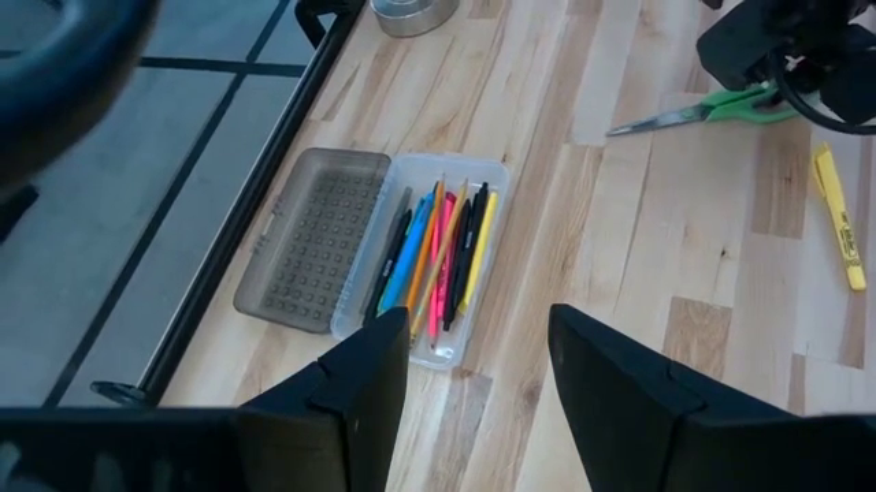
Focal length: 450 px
Measured along the approach axis, the fingertips are short of the blue pen seen at (x=405, y=261) by 13 inches.
The along-axis distance from the fingertips to the yellow pencil seen at (x=463, y=190) works out to 15 inches.
Measured against the claw, the blue pen seen at (x=405, y=261) lies left.
Straight-line range from the fingertips to the yellow highlighter seen at (x=826, y=168): 17 inches.
